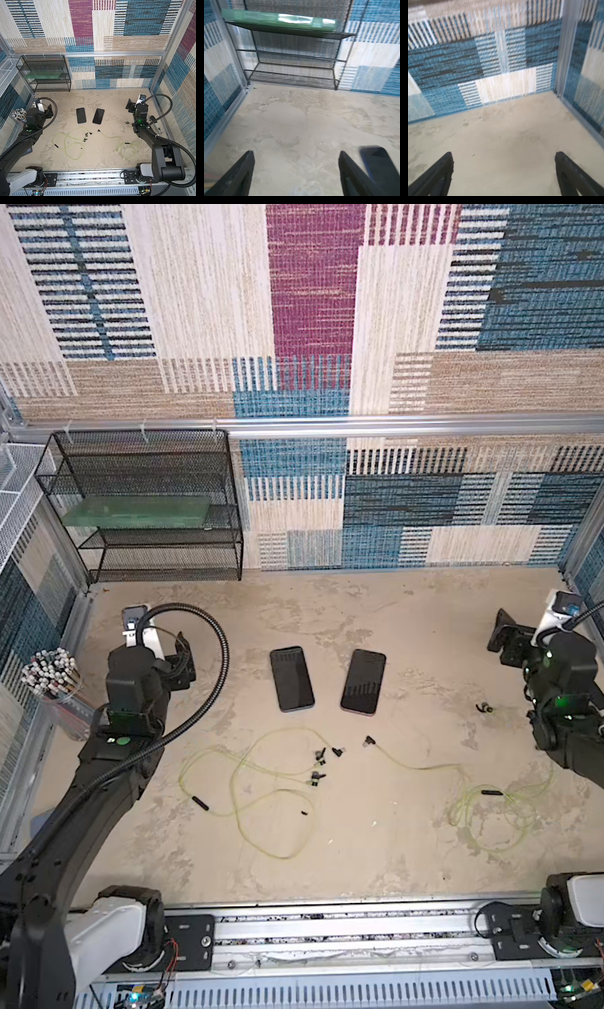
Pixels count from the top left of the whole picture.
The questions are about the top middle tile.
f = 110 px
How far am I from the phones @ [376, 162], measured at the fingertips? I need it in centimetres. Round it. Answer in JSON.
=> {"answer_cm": 29}
